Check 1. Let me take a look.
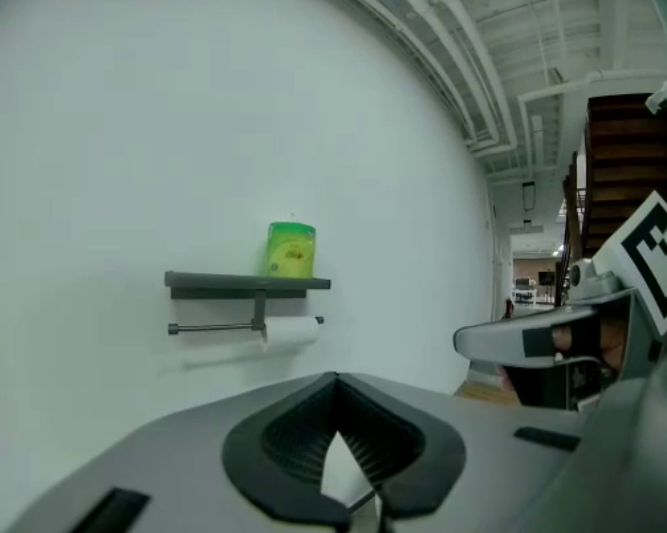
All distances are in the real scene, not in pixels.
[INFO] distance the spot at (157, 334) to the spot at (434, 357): 1088 millimeters
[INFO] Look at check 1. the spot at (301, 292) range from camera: 457 millimeters
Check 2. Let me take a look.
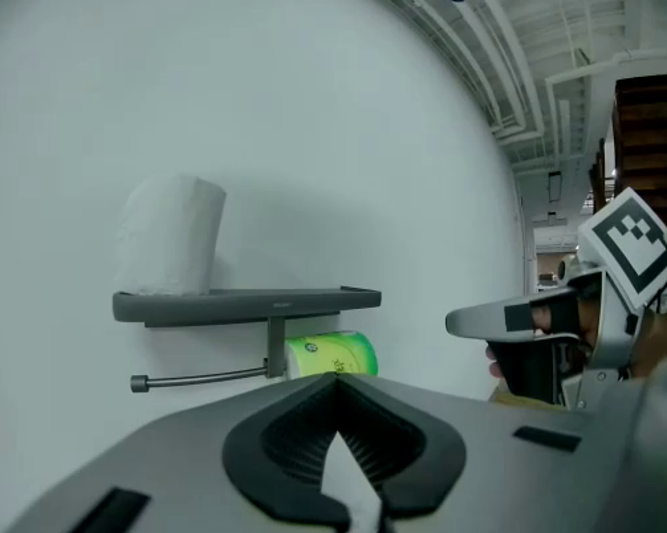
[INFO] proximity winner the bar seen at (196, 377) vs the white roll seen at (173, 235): the white roll
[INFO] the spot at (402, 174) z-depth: 439 millimeters
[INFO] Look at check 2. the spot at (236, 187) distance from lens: 244 millimeters
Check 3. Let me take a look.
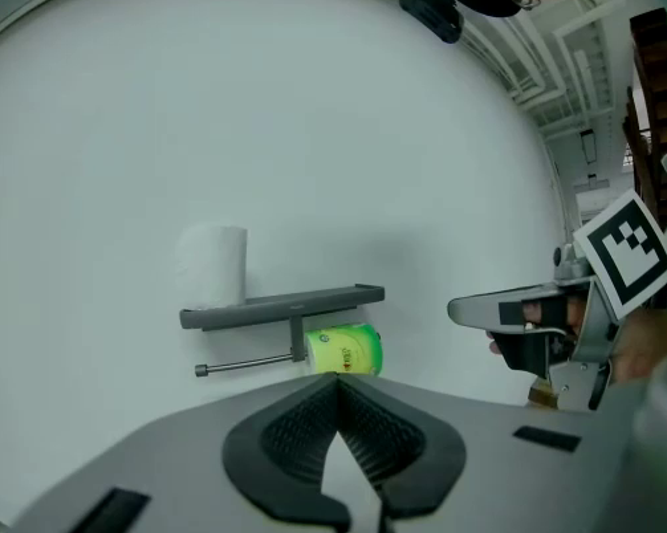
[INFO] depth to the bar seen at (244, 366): 239 millimeters
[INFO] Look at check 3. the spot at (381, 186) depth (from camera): 419 millimeters
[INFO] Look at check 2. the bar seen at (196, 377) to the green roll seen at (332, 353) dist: 138 millimeters
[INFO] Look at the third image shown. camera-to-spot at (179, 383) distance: 261 millimeters
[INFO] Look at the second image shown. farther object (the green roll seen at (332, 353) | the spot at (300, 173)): the spot at (300, 173)
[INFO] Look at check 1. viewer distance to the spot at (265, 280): 312 millimeters
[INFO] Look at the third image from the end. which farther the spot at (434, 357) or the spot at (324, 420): the spot at (434, 357)
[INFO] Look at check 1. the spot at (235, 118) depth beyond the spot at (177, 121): 73 millimeters
